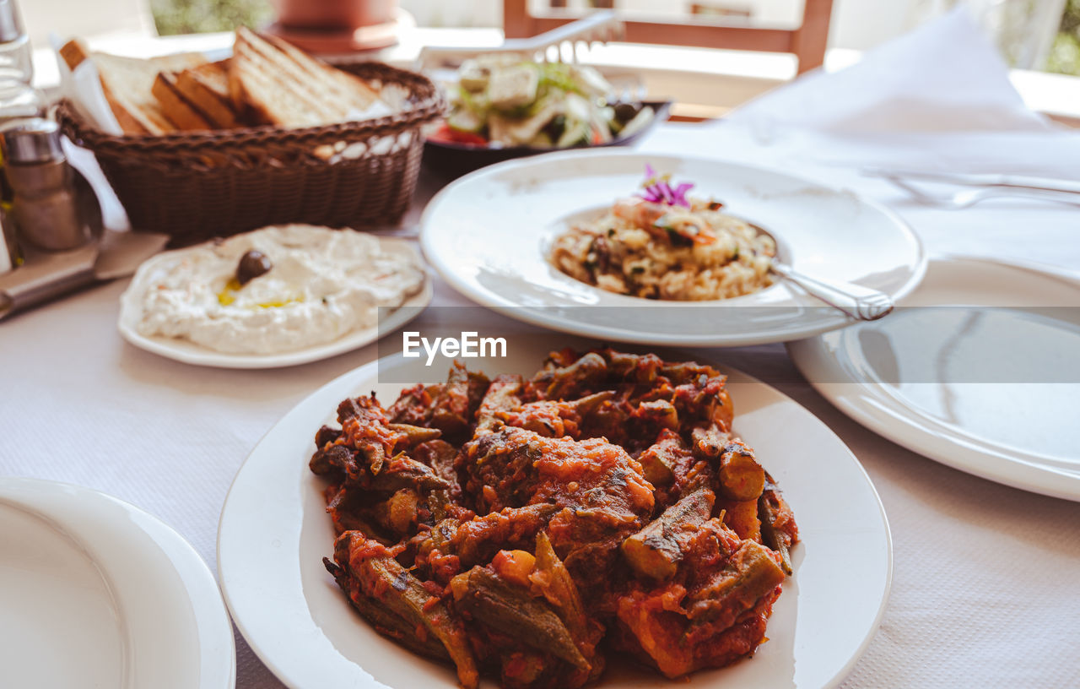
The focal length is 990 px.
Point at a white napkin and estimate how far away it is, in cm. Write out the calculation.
Pixel: (905, 88)
Edge pixels: (730, 116), (1006, 78)
Apparent span = √((1006 − 730)² + (116 − 78)²) = 279 px
Physical span ≈ 23.4 cm
Depth = focal length × physical span ÷ apparent span = 990 × 23.4 ÷ 279 = 83.0 cm
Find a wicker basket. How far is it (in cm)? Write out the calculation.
Pixel: (268, 166)
Edge pixels: (112, 186), (420, 150)
Apparent span = √((420 − 112)² + (186 − 150)²) = 310 px
Physical span ≈ 19.0 cm
Depth = focal length × physical span ÷ apparent span = 990 × 19.0 ÷ 310 = 60.7 cm
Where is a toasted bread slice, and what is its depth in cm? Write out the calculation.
Pixel: (295, 85)
Edge pixels: (229, 64), (385, 111)
Apparent span = √((385 − 229)² + (111 − 64)²) = 163 px
Physical span ≈ 11.1 cm
Depth = focal length × physical span ÷ apparent span = 990 × 11.1 ÷ 163 = 67.4 cm
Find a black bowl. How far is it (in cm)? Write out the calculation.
Pixel: (484, 154)
Edge pixels: (423, 163), (666, 118)
Apparent span = √((666 − 423)² + (163 − 118)²) = 247 px
Physical span ≈ 17.4 cm
Depth = focal length × physical span ÷ apparent span = 990 × 17.4 ÷ 247 = 69.7 cm
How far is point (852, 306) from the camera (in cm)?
47.4
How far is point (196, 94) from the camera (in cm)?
63.1
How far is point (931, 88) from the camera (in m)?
0.823
